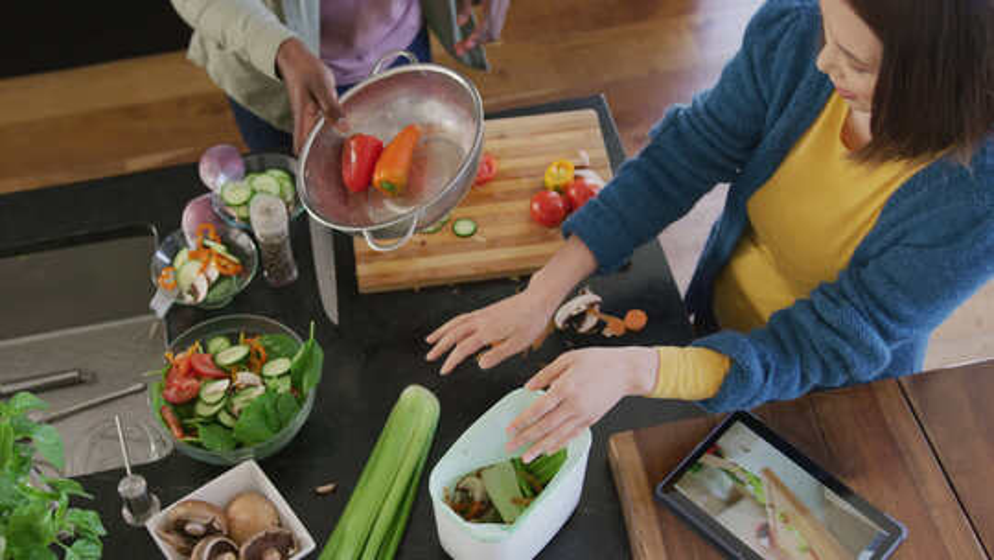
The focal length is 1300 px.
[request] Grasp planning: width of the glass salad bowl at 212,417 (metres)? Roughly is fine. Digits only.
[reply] 0.2
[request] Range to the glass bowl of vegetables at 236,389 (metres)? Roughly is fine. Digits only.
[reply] 1.6
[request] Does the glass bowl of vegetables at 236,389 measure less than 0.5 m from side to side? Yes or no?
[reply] yes
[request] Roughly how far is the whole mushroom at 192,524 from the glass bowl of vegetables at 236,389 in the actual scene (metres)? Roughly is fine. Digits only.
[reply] 0.2
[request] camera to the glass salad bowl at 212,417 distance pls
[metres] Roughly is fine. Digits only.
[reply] 1.6
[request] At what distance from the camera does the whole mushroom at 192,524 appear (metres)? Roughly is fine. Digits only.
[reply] 1.5
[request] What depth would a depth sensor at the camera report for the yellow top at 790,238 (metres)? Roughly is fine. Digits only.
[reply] 1.7
